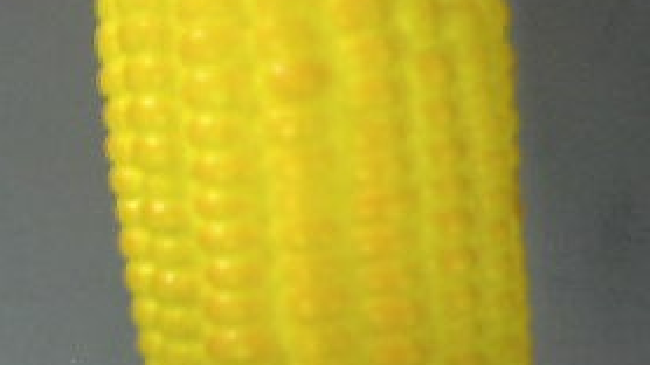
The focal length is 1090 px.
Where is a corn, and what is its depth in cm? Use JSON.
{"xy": [307, 54], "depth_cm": 11.6}
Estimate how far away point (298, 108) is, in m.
0.116
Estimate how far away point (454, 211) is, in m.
0.120
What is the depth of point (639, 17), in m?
0.309
